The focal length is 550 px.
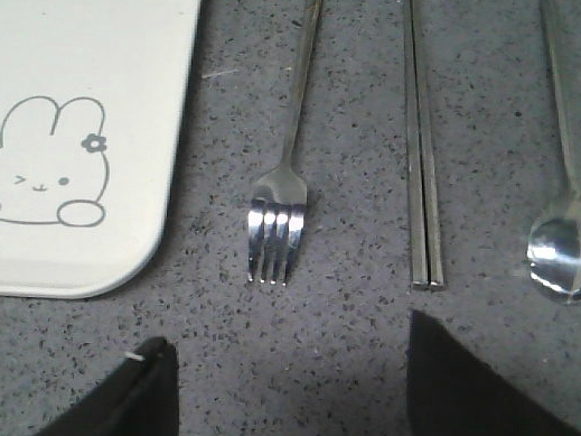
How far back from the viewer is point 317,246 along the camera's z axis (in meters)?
0.242

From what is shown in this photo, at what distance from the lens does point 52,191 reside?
249 mm

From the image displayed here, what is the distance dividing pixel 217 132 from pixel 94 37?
0.090m

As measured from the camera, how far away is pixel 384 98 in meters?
0.281

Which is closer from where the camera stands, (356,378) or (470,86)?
(356,378)

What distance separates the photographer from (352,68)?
29.0cm

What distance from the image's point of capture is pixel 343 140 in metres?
0.268

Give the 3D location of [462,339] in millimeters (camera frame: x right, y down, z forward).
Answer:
(70, 49, 224)

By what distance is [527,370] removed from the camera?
0.718 ft

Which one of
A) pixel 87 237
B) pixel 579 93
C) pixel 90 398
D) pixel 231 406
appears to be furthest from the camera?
pixel 579 93

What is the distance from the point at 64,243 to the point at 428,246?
15.8 cm

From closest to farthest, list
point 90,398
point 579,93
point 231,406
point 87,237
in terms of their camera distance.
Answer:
point 90,398 < point 231,406 < point 87,237 < point 579,93

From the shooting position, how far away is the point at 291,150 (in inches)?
10.28

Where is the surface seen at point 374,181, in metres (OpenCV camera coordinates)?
(0.039, -0.017, 0.258)

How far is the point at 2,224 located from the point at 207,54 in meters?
0.131

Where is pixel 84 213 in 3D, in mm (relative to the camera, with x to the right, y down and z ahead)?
(-91, -2, 244)

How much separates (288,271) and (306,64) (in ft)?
0.386

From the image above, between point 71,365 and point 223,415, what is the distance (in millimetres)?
63

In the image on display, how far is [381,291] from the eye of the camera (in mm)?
232

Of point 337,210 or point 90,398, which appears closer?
point 90,398

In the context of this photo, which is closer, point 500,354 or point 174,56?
point 500,354

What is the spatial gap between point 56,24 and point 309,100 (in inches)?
5.62

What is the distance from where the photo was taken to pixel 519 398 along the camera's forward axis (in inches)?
3.34
